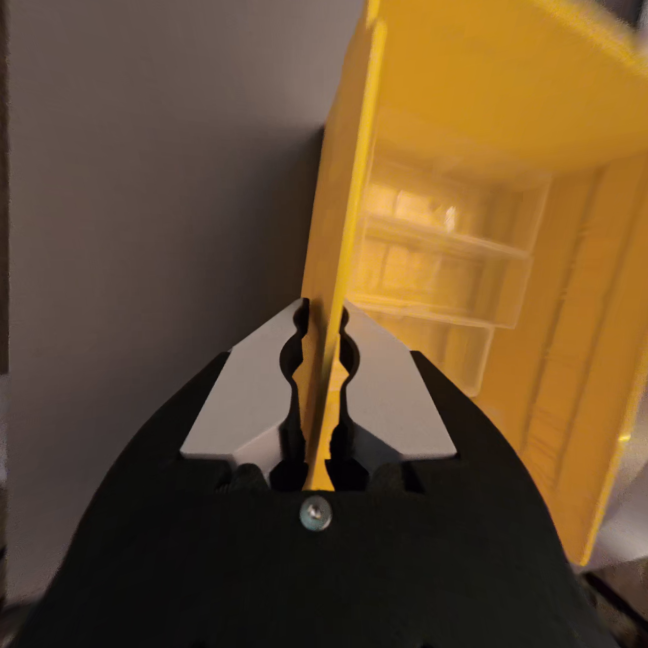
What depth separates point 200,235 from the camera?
0.175 m

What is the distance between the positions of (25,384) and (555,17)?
0.323 metres

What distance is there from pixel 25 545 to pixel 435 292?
335 millimetres

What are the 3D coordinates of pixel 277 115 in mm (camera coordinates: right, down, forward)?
(-30, -135, 176)

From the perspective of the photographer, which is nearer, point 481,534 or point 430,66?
point 481,534

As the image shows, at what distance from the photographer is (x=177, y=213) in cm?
16.9

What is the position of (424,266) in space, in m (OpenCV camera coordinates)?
(0.081, -0.046, 0.220)

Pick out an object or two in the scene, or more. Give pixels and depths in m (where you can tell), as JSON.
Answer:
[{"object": "clear drawers", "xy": [438, 266]}, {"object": "yellow bin", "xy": [491, 105], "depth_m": 0.161}]

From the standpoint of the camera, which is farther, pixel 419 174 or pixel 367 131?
pixel 419 174

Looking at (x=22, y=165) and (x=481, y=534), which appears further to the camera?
(x=22, y=165)

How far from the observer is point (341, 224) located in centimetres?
10.7

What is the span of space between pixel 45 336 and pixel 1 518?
12.6cm

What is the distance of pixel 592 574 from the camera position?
2.508 ft

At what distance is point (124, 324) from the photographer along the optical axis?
0.171 meters

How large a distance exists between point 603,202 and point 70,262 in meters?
0.344

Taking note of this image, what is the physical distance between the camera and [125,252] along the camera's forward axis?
0.165 m

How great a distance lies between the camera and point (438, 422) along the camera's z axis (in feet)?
0.232

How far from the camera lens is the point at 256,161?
17.7 cm
